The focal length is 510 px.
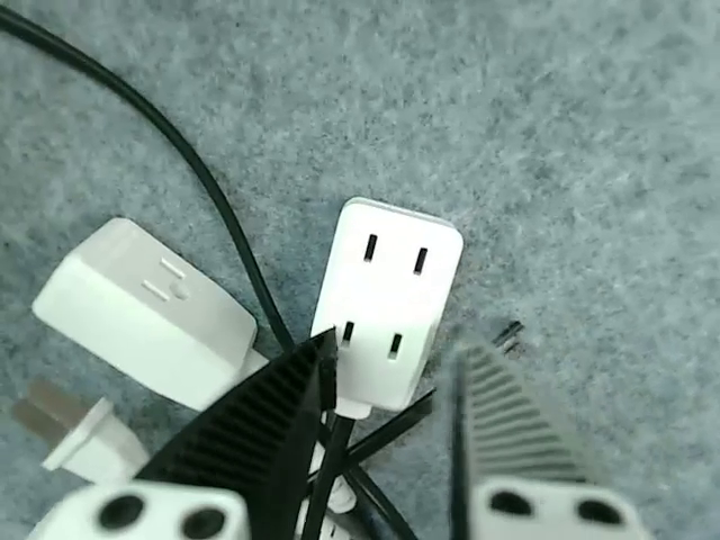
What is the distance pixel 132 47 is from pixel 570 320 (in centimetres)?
13.2

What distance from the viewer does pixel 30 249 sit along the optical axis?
0.142m

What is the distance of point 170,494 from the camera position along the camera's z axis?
0.075m

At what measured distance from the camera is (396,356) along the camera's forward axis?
0.406ft

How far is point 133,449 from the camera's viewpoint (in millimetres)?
139

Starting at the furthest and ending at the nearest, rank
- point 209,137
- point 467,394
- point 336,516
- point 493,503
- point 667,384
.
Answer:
point 336,516, point 667,384, point 209,137, point 467,394, point 493,503

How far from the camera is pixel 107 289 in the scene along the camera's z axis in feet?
0.375

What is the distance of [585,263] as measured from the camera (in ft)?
0.441

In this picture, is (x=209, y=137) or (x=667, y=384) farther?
(x=667, y=384)

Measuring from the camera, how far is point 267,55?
0.119 meters

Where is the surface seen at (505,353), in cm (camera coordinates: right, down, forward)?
(4.2, 2.5, 14.7)

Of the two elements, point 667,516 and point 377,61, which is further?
point 667,516

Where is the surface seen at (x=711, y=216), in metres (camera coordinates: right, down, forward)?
(0.089, -0.013, 0.128)

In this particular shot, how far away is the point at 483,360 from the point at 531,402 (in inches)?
0.66

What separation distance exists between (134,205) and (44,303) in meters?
0.034

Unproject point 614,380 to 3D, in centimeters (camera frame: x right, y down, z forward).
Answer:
(7.4, 3.2, 14.8)

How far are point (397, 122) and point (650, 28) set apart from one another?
59 millimetres

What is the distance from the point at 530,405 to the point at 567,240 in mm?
53

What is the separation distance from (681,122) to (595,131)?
0.064 feet

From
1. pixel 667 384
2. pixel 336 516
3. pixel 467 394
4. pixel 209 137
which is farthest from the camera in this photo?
pixel 336 516

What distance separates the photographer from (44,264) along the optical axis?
0.144 meters

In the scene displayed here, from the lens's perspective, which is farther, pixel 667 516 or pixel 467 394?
pixel 667 516

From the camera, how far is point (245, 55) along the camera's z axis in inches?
4.70
